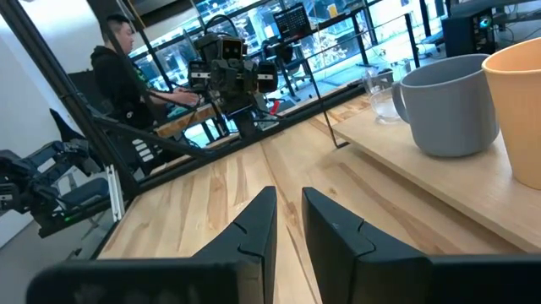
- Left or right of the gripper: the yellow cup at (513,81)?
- Easy: right.
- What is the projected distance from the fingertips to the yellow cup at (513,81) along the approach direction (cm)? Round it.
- Roughly 10 cm ahead of the tips.
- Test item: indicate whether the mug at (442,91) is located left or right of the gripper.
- Confirmed: right.
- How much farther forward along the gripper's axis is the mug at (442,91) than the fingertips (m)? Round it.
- Approx. 0.17 m.
